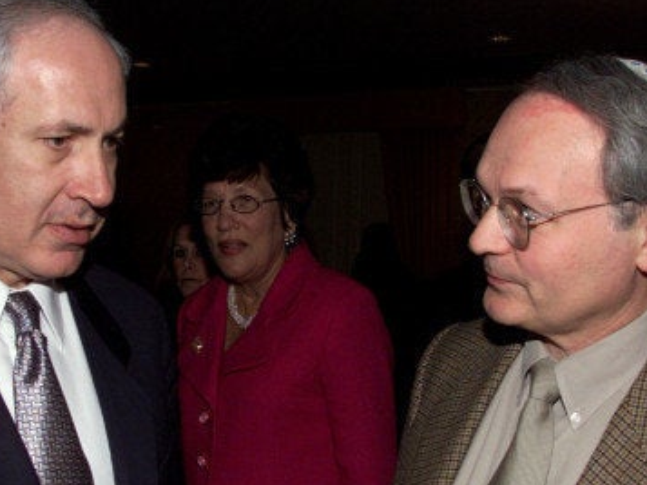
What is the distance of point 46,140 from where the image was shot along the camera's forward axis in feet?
4.18

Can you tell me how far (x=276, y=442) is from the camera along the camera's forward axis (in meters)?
2.34

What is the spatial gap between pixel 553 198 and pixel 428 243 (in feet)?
30.8

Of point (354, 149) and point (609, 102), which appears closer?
point (609, 102)

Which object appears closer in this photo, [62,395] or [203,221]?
[62,395]

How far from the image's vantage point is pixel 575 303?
1.55 metres

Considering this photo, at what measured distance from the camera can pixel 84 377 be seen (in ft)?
5.01

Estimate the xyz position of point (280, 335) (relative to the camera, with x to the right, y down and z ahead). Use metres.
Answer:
(-0.12, 0.26, 2.41)

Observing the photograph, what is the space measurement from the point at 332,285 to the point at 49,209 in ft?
4.13

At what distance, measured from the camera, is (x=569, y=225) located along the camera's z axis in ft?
5.00

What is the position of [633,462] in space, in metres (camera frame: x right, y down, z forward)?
(0.51, 0.36, 1.47)

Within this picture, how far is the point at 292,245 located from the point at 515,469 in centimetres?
126

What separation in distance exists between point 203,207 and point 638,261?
4.89ft

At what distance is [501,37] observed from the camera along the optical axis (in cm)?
829

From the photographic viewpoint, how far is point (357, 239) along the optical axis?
37.7 feet

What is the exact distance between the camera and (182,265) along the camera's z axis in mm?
4267

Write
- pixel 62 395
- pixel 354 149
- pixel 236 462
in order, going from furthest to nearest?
pixel 354 149 > pixel 236 462 > pixel 62 395

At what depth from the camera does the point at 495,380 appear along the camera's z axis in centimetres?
182

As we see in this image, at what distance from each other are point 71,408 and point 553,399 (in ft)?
2.87

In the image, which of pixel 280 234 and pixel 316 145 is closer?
pixel 280 234

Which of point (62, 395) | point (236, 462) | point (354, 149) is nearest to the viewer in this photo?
point (62, 395)

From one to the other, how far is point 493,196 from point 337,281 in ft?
3.15

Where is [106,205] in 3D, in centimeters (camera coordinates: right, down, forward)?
(-34, -6, 133)
